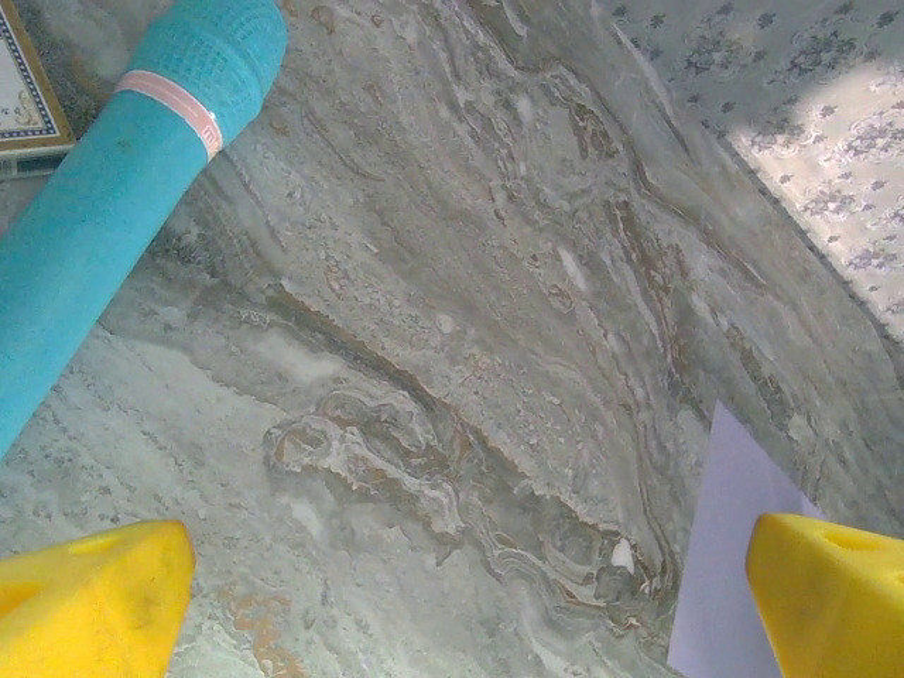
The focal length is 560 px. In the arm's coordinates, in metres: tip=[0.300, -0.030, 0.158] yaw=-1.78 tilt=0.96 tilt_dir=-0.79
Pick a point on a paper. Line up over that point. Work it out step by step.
Paper: pixel (721, 641)
Spot straight below the gripper: (226, 530)
Offset right in the image ≈ 0.332 m
Offset up in the image ≈ -0.078 m
Image right, in the arm's axes = (cos(yaw), sin(yaw)) = (cos(-1.78), sin(-1.78)) = (-0.208, -0.978)
Image up, in the arm's axes = (-sin(yaw), cos(yaw)) = (0.978, -0.208)
Move = offset right × image right + offset up × image up = 0.332 × (-0.208, -0.978) + (-0.078) × (0.978, -0.208) = (-0.145, -0.308) m
Goal = tip + move = (0.300, -0.030) + (-0.145, -0.308) = (0.155, -0.338) m
Length of the move = √((-0.145)² + (-0.308)²) = 0.340 m
Lined up before the move (within 0.02 m)? 0.340 ≥ 0.02, so no
